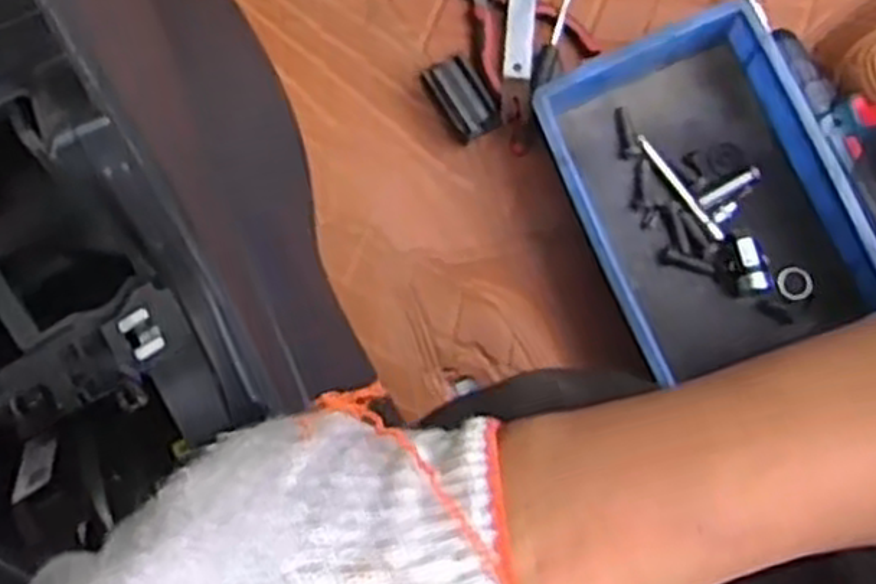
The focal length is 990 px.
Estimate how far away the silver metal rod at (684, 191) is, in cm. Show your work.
Opposite edges: (637, 135), (721, 241)
True size ≈ 10.4 cm
Size in pixels = sqrt((721 - 637)^2 + (241 - 135)^2) = 135 px
Distance = focal length * true size / size in pixels = 990 * 10.4 / 135 = 76.3 cm
